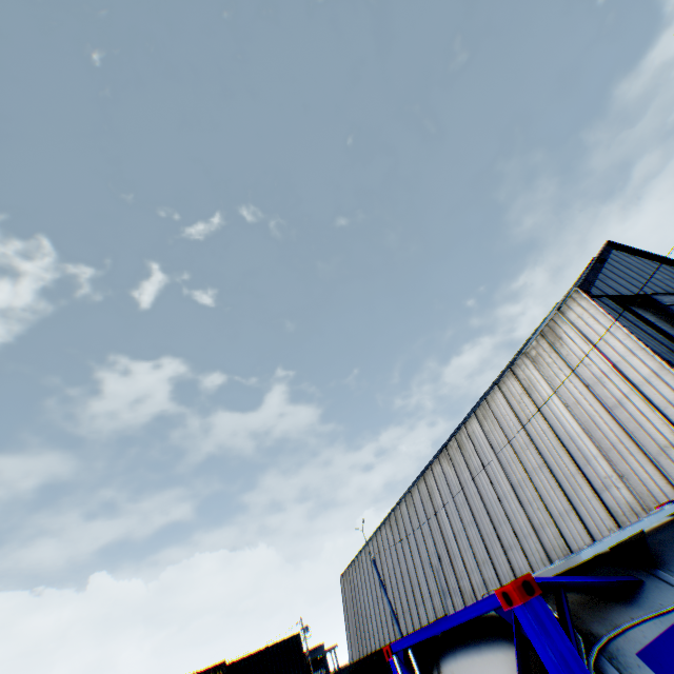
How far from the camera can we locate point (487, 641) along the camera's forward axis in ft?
9.96

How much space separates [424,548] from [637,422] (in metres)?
19.8

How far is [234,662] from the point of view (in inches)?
950

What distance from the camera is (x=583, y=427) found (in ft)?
50.2

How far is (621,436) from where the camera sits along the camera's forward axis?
13750 mm

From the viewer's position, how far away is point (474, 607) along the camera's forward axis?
9.43ft

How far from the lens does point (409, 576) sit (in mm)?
28688

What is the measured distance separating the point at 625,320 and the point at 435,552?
67.5 ft

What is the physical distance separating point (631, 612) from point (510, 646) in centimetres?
106

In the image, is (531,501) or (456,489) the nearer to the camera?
(531,501)

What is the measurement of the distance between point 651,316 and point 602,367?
6588 millimetres

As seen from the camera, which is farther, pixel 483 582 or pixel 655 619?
pixel 483 582

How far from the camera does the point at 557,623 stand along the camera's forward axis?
2.39m

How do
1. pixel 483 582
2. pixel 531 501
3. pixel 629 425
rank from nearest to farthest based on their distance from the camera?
pixel 629 425
pixel 531 501
pixel 483 582

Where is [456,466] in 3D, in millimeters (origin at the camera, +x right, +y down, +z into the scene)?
(8501, 9176, 23969)

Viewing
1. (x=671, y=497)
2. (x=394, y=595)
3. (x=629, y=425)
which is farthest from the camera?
(x=394, y=595)

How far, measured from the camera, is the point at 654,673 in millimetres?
2420

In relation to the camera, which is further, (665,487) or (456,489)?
(456,489)

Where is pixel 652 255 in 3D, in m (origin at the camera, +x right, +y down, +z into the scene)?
(23.59, -6.10, 25.20)

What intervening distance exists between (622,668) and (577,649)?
468 millimetres

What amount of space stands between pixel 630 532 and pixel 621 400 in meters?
13.9

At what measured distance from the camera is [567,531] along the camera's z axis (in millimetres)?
15633

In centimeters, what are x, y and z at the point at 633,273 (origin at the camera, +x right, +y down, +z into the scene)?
(1887, -406, 2145)
